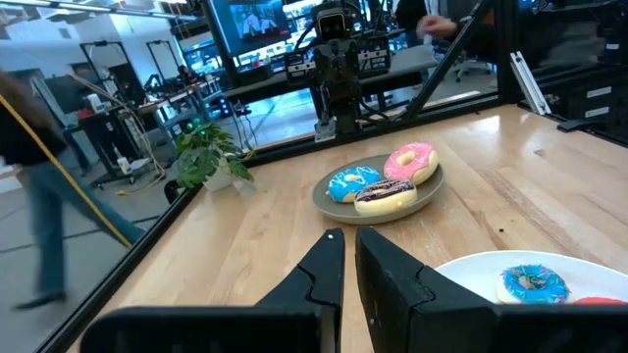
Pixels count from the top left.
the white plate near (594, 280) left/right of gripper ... right
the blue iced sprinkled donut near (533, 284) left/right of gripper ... right
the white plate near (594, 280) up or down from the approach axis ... down
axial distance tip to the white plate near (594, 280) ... 10.1 cm
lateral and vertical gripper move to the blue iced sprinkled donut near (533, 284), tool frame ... right: 16.2 cm / down: 10.9 cm
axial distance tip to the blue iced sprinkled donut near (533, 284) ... 11.1 cm
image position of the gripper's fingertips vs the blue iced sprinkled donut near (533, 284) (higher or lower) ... higher
